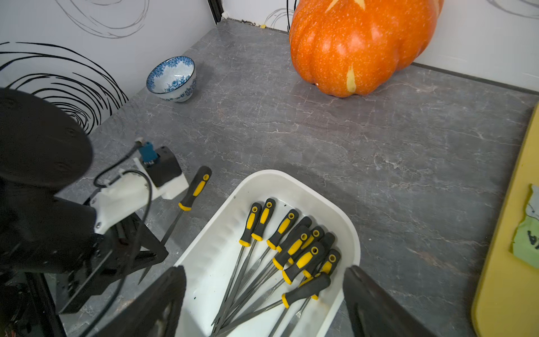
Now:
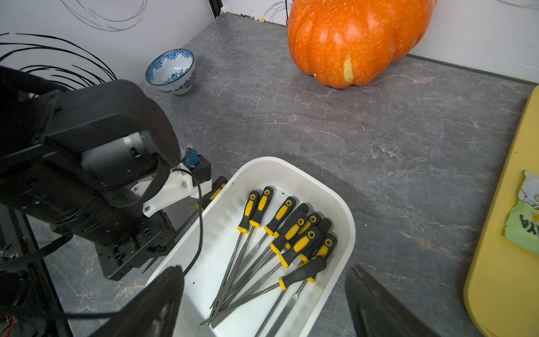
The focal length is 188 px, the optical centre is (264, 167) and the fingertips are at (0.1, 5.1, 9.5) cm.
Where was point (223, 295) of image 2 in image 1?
[225, 311]
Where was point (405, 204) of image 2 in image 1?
[409, 218]
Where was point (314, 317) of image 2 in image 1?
[322, 334]
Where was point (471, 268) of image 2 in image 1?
[478, 286]
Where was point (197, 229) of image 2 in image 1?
[200, 242]
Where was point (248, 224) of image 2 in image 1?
[250, 237]
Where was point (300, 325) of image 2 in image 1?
out of view
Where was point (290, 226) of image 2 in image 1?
[293, 240]
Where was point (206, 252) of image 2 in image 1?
[207, 266]
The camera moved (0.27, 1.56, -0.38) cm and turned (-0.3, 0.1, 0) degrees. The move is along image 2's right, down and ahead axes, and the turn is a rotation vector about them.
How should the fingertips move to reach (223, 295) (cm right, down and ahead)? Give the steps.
In image 1: (225, 311)
Lens distortion: small
Without the rotation = (225, 311) rotated by (0.3, -0.1, 0) degrees = (225, 309)
Parallax in y = 309 - 295 = 14 px
Pixels from centre = 309 - 167 = 142 px
Depth = (focal length * move down - pixels from centre * move ahead) / parallax = (188 * 1.56 - 142 * (-0.38)) / 14 = (293.28 - (-53.96)) / 14 = 347.24 / 14 = 24.8 cm
Right of the camera: about -5.4 cm
Down from the camera: about 15.7 cm
From the fingertips = (right, down, depth) - fingertips = (-5.4, 15.7, 24.8) - (0.1, 5.1, 9.5) = (-5.5, 10.6, 15.3) cm
Between the fingers? no
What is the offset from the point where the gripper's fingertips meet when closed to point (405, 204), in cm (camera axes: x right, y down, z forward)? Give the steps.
In image 1: (409, 218)
Lens distortion: small, but non-square pixels can throw off triangulation
Depth by eye: about 26.5 cm
Right of the camera: about 19.9 cm
Down from the camera: about 4.9 cm
From the fingertips = (right, down, depth) - fingertips = (19.9, 4.9, 26.5) - (0.1, 5.1, 9.5) = (19.8, -0.2, 17.0) cm
Between the fingers? no
